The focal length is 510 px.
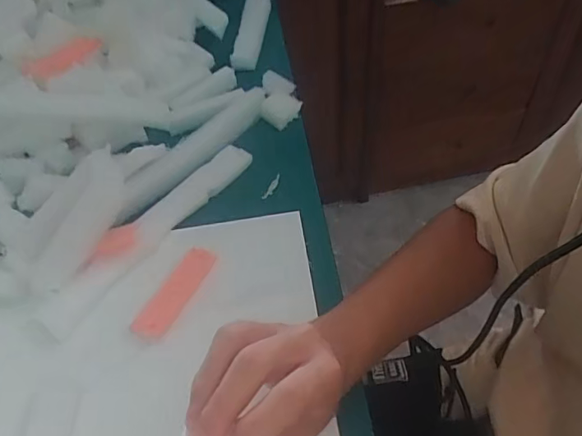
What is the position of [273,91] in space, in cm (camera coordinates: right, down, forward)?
(-1.9, -13.9, 56.0)

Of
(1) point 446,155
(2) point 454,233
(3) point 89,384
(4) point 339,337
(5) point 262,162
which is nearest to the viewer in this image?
(4) point 339,337

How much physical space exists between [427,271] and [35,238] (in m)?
0.33

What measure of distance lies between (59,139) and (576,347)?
0.51 meters

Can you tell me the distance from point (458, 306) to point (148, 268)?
26.5 centimetres

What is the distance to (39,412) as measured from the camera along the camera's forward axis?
374mm

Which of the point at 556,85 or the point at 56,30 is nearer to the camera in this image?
the point at 56,30

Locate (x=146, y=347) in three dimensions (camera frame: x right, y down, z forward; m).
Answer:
(-0.114, 0.102, 0.401)

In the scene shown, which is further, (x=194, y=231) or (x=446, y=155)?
(x=446, y=155)

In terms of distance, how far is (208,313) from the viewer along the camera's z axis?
41.5cm

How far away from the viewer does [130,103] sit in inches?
20.24

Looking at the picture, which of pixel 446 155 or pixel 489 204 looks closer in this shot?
pixel 489 204

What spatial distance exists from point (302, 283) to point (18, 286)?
0.776 feet

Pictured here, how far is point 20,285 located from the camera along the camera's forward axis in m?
0.42

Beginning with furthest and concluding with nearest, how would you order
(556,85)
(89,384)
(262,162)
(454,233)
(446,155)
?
(446,155), (556,85), (262,162), (454,233), (89,384)

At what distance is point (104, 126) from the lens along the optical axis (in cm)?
51.3

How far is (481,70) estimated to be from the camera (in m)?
1.14

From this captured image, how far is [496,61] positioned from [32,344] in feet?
3.56

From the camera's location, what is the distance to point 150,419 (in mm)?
368

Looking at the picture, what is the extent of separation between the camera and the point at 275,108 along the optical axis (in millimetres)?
555

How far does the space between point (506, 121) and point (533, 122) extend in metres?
0.09

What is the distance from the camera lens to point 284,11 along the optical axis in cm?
88.2

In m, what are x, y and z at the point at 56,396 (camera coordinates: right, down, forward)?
(-0.175, 0.133, 0.381)
